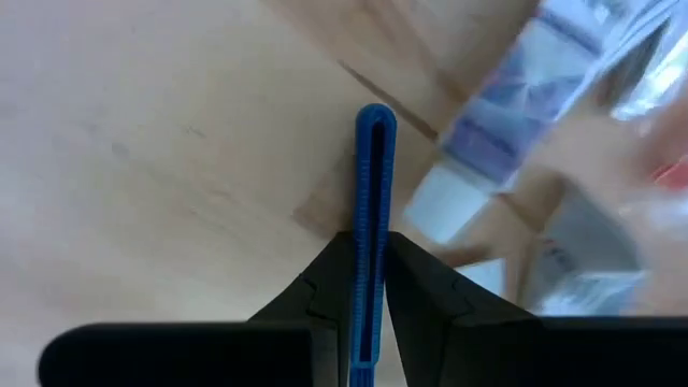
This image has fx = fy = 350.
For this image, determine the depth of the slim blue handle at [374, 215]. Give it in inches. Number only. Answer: 3.8
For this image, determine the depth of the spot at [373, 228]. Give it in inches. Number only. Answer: 3.8
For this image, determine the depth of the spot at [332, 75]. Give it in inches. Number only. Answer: 3.7
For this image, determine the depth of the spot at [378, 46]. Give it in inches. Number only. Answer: 3.6
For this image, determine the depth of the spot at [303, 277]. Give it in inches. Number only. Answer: 2.9
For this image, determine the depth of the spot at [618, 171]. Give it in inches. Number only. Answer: 4.4
